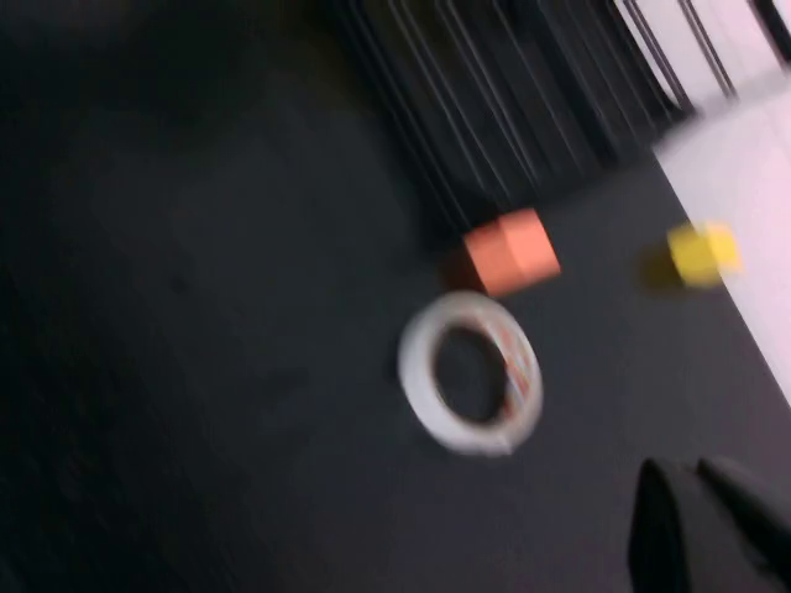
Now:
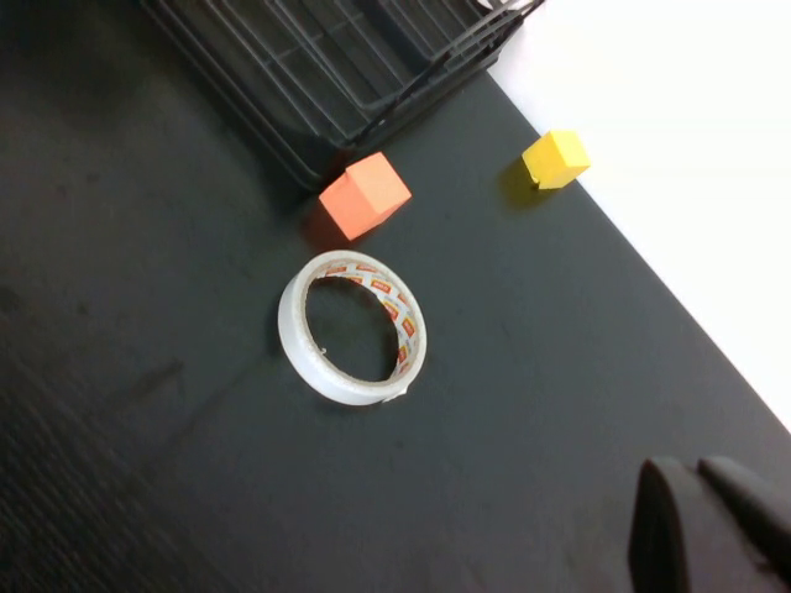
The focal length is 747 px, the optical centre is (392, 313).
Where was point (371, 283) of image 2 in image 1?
[497, 335]
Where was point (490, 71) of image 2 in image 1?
[657, 150]
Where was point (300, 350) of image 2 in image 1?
[416, 380]
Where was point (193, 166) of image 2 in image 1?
[359, 189]
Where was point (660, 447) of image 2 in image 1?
hidden
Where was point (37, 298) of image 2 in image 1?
[200, 281]
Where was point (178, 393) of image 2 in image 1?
[299, 397]
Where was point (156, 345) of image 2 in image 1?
[290, 348]
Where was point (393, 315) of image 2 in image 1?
[510, 369]
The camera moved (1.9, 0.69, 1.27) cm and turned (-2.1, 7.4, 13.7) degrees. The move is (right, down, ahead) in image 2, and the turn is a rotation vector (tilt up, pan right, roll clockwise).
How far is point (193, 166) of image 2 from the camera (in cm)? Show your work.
In image 1: (359, 189)
Lens distortion: small
Without the rotation = (359, 189) rotated by (2.1, -7.4, -13.7) degrees = (229, 182)
Parallax in x = 229 - 193 = 36 px
Pixels from centre = 229 - 392 = -163 px
Depth = (focal length · move right - pixels from centre · move ahead) / parallax = (747 · 1.9 - (-163) · 1.27) / 36 = (1419.3 - (-207.01)) / 36 = 1626.31 / 36 = 45.2 cm
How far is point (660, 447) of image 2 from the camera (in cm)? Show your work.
In image 1: hidden, so can't triangulate
Depth ≈ 61.7 cm
